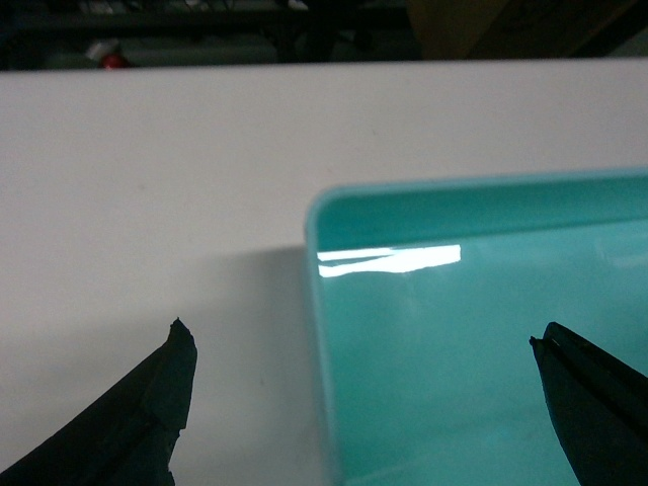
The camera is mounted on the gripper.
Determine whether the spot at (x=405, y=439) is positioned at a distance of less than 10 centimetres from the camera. no
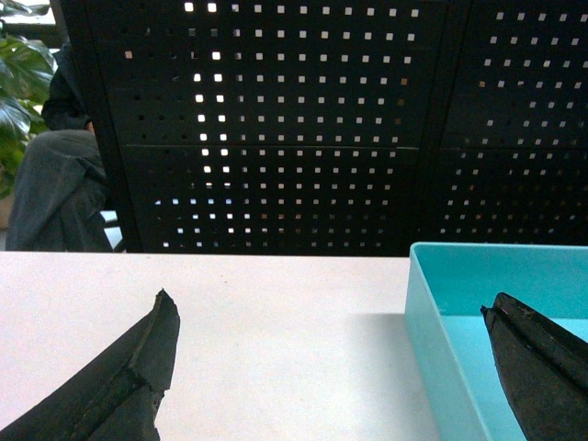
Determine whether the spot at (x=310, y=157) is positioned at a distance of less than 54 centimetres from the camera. no
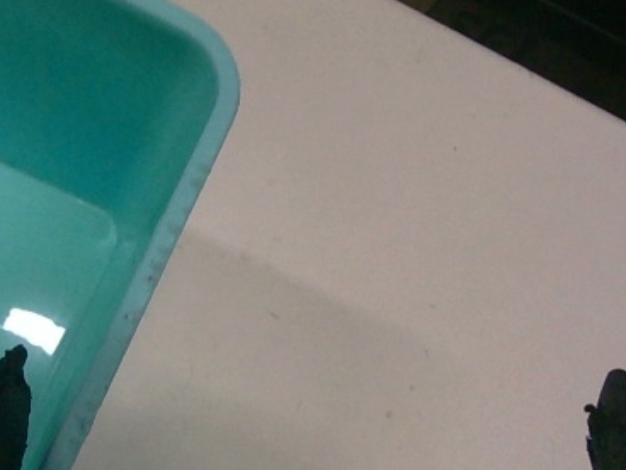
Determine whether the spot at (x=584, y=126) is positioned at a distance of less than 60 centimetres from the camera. yes
